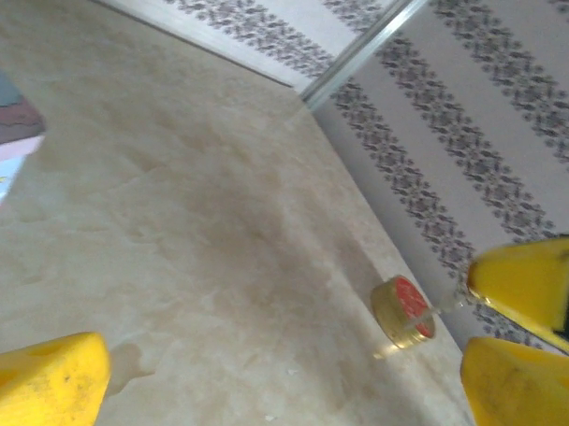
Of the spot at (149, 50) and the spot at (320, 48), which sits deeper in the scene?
the spot at (320, 48)

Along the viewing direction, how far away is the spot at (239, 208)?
42.5 centimeters

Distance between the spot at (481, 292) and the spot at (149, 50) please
48.1 centimeters

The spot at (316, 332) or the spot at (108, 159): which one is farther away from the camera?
the spot at (316, 332)

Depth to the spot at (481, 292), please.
17.2 centimeters

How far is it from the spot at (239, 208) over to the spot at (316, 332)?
16.2 centimeters

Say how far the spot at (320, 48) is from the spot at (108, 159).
58.6 centimeters

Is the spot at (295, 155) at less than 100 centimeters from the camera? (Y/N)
Y

